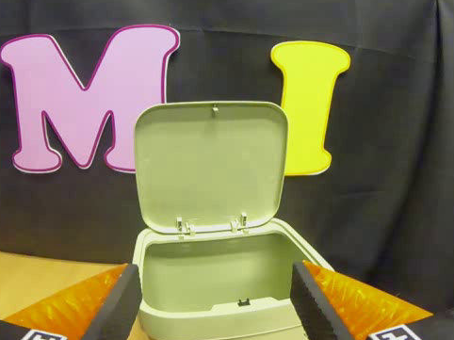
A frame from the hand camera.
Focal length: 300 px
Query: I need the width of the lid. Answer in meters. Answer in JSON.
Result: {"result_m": 0.182}
